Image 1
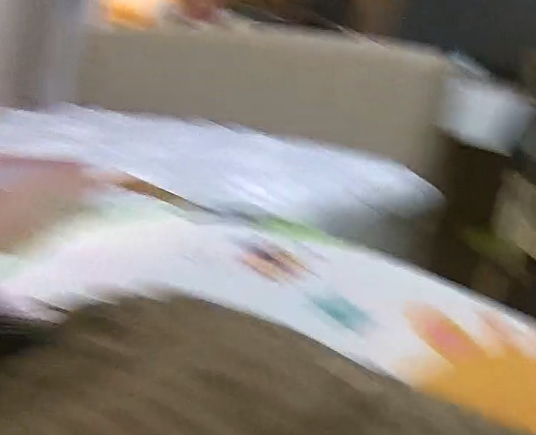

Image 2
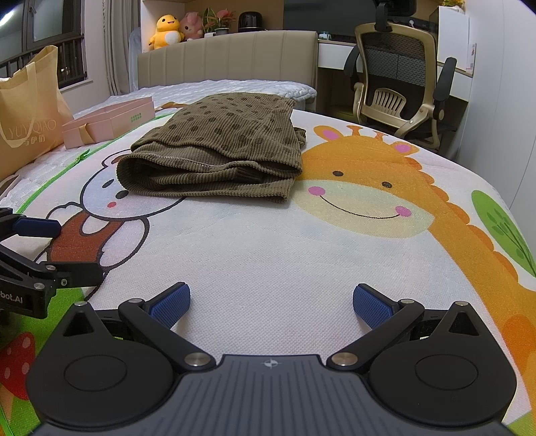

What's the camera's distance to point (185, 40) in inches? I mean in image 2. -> 64.5
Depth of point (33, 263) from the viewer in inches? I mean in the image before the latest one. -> 19.8
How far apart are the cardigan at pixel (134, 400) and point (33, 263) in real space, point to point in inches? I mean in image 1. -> 11.4
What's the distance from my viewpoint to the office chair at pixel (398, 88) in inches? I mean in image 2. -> 37.8
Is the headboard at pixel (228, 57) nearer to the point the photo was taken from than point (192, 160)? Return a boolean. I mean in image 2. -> false
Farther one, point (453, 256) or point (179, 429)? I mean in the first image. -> point (453, 256)
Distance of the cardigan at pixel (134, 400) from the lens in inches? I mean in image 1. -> 10.6
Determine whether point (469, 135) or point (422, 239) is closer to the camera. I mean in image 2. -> point (422, 239)
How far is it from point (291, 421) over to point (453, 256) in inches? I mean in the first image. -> 61.9
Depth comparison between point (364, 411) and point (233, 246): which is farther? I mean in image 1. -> point (233, 246)
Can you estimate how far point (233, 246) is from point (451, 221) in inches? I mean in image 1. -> 49.1
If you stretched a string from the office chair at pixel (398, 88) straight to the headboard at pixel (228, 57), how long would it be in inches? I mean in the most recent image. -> 40.3
